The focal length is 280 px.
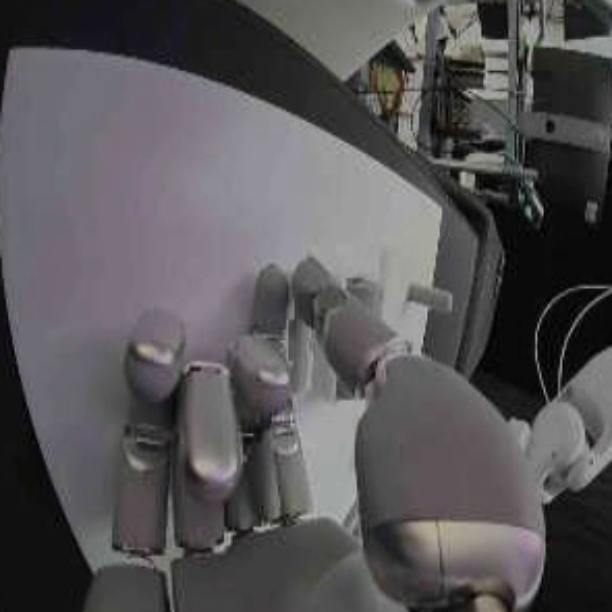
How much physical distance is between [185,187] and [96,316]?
49 mm

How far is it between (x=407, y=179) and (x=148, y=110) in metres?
0.221

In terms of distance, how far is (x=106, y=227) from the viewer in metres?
0.077

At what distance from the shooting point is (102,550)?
3.20 inches

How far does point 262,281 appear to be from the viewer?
5.14 inches

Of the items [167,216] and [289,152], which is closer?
[167,216]

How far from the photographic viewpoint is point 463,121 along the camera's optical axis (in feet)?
3.242

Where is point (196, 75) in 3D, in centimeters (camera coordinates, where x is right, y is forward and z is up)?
(-4.1, 9.0, 7.1)

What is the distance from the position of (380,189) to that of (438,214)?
6.52 inches

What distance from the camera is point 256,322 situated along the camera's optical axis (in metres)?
0.131

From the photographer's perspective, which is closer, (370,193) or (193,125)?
(193,125)

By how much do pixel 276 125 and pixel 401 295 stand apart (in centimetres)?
18.4

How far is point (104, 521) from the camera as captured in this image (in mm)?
83

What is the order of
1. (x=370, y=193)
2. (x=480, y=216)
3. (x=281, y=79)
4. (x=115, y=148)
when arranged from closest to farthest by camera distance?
1. (x=115, y=148)
2. (x=281, y=79)
3. (x=370, y=193)
4. (x=480, y=216)

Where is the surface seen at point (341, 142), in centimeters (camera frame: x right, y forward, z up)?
(2.1, 16.0, 8.0)

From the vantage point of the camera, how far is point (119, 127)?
74mm

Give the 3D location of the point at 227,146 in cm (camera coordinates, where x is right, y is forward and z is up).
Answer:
(-3.2, 10.6, 5.3)

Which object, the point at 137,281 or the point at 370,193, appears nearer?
the point at 137,281

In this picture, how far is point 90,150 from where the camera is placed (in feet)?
0.225

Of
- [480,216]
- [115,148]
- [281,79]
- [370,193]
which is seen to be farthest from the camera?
[480,216]

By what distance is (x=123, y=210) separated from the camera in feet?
0.265

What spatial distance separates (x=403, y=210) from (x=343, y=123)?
0.344ft

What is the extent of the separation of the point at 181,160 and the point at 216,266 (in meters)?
0.037
